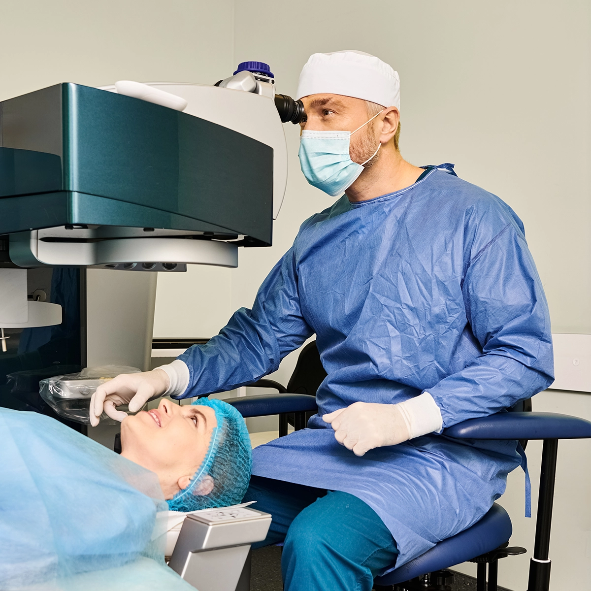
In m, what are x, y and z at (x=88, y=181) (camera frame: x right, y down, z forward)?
(-0.25, -0.14, 0.75)

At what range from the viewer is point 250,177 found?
3.02 feet

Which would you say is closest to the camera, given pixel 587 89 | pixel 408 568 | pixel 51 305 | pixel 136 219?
pixel 136 219

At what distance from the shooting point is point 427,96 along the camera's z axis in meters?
2.12

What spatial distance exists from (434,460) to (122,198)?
2.31 ft

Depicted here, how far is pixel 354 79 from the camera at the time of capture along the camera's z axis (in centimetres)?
132

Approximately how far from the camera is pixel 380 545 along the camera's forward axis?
0.96 metres

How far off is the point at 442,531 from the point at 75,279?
889mm

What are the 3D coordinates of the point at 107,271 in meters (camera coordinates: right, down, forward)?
(-0.43, -0.05, 1.42)

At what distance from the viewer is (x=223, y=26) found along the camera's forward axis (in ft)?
9.75

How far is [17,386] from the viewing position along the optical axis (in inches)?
49.9

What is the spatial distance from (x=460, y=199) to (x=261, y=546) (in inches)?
30.6

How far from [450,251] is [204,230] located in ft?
1.74

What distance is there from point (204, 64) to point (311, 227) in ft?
5.85

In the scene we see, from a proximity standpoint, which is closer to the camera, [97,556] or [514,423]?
[97,556]

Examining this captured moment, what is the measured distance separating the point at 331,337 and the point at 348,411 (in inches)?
12.1

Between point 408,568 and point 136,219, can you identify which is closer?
point 136,219

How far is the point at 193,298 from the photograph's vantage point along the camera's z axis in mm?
2893

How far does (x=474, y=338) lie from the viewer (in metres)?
1.22

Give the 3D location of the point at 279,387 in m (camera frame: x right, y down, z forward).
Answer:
(-0.05, 0.29, 1.97)

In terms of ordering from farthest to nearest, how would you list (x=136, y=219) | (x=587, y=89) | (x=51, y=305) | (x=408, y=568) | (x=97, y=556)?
(x=587, y=89)
(x=51, y=305)
(x=408, y=568)
(x=136, y=219)
(x=97, y=556)

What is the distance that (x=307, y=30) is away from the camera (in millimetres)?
2607

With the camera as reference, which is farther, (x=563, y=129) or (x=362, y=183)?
(x=563, y=129)
